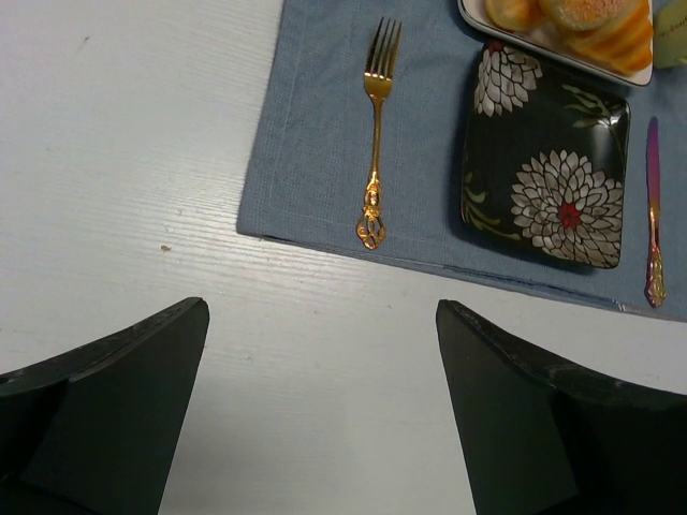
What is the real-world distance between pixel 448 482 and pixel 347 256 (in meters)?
0.214

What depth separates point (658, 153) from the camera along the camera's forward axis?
489mm

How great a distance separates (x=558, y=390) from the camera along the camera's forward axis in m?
0.070

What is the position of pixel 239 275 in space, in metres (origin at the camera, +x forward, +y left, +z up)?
(0.327, 0.074, -0.011)

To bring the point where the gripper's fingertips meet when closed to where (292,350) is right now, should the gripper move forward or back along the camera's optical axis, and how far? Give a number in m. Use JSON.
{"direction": "forward", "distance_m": 0.184}

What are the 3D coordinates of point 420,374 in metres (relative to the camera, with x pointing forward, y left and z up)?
(0.365, -0.074, -0.098)

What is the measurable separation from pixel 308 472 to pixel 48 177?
0.290m

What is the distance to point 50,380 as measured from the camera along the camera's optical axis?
0.078m

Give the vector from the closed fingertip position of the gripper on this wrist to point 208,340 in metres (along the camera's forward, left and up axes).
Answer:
(0.166, 0.090, -0.043)

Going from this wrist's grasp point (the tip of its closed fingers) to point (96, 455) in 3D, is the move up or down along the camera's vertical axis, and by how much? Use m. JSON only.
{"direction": "down", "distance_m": 0.023}

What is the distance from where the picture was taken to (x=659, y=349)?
45.6cm

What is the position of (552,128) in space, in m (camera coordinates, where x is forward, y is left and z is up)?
(0.432, -0.224, 0.138)

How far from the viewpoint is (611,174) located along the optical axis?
0.437 meters

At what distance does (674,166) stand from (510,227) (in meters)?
0.271

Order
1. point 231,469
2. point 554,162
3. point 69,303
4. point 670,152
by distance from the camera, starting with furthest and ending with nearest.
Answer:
point 670,152
point 554,162
point 231,469
point 69,303

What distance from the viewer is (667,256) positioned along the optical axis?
473mm

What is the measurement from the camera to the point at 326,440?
33.4 centimetres

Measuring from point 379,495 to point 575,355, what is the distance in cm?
24.0

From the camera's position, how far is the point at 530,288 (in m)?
0.409

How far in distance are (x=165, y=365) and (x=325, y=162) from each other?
10.53 inches

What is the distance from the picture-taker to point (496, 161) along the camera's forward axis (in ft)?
1.325

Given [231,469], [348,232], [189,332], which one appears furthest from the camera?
[348,232]

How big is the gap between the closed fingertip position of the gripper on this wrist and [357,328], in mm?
208

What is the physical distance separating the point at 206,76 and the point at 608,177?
0.406m

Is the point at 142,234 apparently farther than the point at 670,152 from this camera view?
No

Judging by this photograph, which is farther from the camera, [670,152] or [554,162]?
[670,152]
